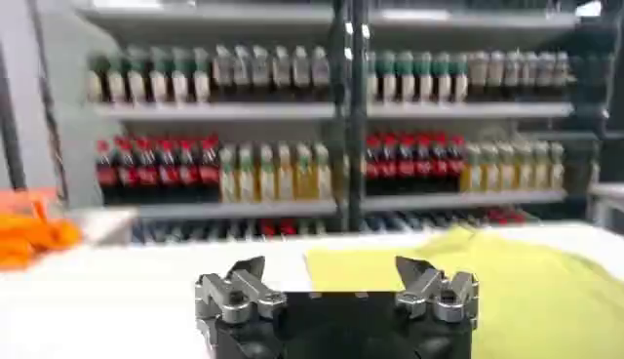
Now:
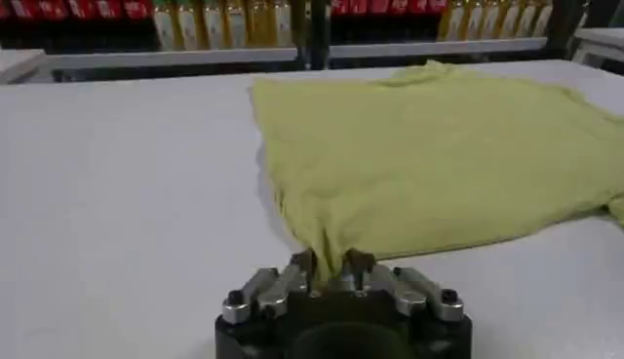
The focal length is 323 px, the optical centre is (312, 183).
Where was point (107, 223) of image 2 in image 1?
out of view
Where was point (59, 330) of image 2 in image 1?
out of view
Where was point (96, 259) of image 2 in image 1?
out of view
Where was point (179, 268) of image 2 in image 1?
out of view
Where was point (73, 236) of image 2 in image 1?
out of view
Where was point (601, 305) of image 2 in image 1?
out of view
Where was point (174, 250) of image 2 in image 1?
out of view
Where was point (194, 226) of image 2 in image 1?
out of view
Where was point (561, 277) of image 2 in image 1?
out of view
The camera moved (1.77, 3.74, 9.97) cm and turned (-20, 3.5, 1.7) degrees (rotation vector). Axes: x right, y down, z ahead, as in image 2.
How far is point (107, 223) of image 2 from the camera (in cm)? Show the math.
Same point in image 1: out of view, so can't triangulate
Depth by eye ~ 24.0 cm
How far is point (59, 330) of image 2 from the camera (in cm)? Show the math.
Same point in image 1: out of view, so can't triangulate
Depth by eye ~ 17.4 cm
